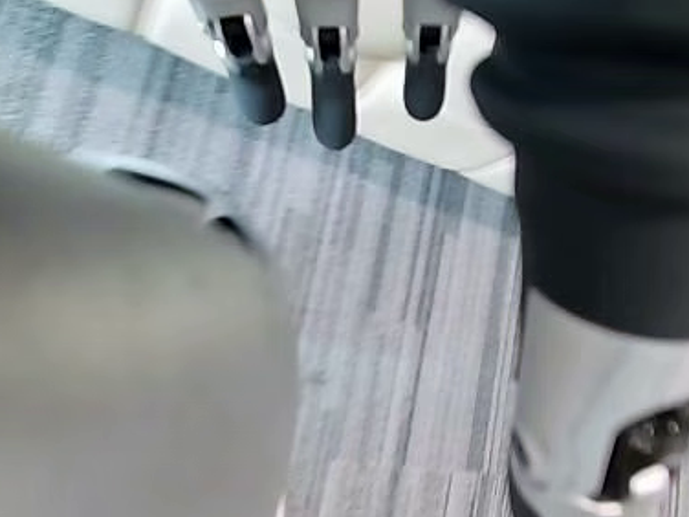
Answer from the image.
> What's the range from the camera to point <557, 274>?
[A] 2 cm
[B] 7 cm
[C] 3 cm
B
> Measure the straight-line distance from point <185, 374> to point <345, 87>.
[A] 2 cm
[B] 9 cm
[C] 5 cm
B
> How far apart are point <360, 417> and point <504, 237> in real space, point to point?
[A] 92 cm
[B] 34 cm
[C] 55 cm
B
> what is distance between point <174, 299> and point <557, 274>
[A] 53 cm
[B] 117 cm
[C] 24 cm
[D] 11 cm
D
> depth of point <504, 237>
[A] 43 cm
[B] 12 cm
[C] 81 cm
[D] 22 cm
C
